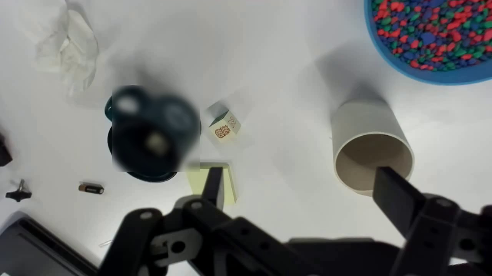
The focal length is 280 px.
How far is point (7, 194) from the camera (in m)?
0.62
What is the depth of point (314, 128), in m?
0.40
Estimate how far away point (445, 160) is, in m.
0.38
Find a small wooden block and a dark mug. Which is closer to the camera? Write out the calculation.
Small wooden block: at (224, 127), depth ≈ 39.8 cm
Dark mug: at (156, 128), depth ≈ 35.2 cm
Compare the depths: 35.2 < 39.8
Closer to the camera: dark mug
